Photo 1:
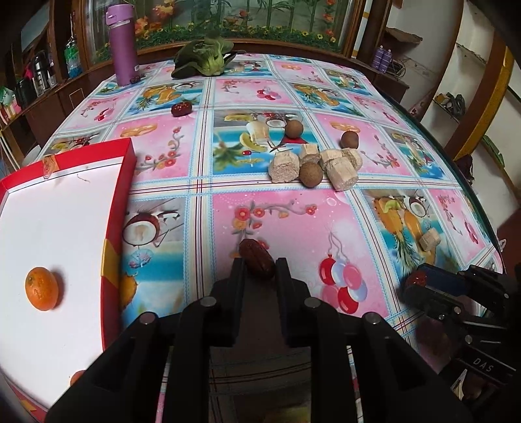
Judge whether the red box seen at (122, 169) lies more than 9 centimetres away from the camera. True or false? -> True
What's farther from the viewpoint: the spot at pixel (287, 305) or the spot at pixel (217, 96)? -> spot at pixel (217, 96)
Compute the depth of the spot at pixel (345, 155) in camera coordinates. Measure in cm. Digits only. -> 18.1
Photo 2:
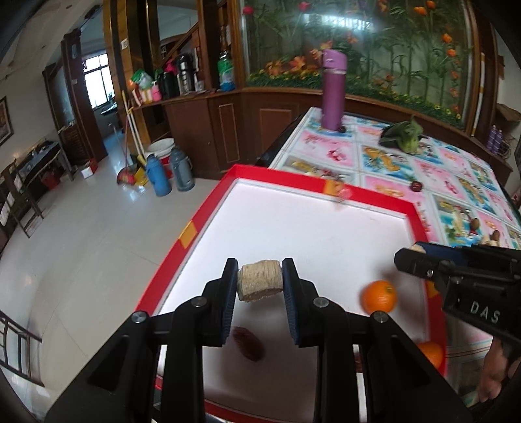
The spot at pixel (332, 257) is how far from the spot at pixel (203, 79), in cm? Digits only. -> 160.8
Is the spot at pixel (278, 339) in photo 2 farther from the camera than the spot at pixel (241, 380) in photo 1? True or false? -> True
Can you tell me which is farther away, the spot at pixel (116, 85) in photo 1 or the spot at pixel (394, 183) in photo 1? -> spot at pixel (116, 85) in photo 1
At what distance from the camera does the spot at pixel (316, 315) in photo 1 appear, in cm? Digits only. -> 7.0
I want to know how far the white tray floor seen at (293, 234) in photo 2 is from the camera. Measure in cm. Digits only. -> 21.2
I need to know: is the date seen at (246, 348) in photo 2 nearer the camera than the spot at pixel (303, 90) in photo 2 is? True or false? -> True
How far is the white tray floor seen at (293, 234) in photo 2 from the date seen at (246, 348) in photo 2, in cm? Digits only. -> 12.7
